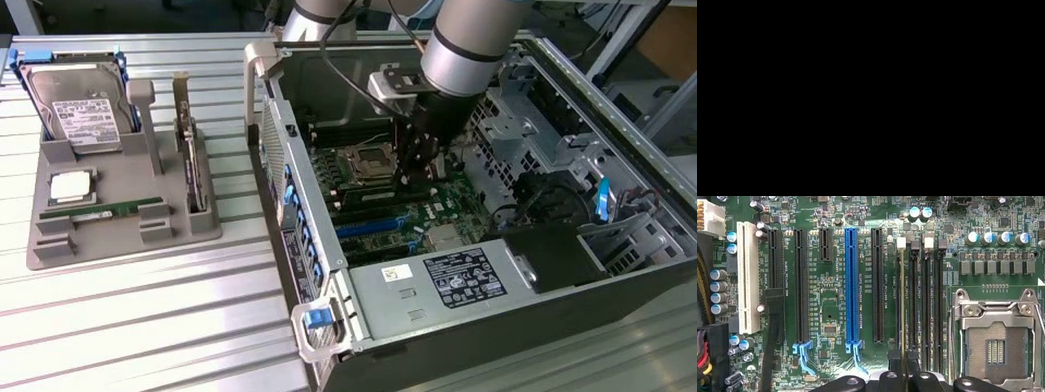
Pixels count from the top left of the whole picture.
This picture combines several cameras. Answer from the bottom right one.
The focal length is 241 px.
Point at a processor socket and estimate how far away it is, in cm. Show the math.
Location: (994, 348)
Opposite edges: (954, 344), (1042, 344)
Apparent size = 1042 - 954 = 88 px
Physical size ≈ 7.2 cm
Distance from the camera = focal length · physical size / apparent size = 241 · 7.2 / 88 = 19.7 cm
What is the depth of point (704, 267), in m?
0.185
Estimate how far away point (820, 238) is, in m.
0.186
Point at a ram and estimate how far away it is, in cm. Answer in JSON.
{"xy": [902, 302], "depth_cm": 18.7}
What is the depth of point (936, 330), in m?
0.194
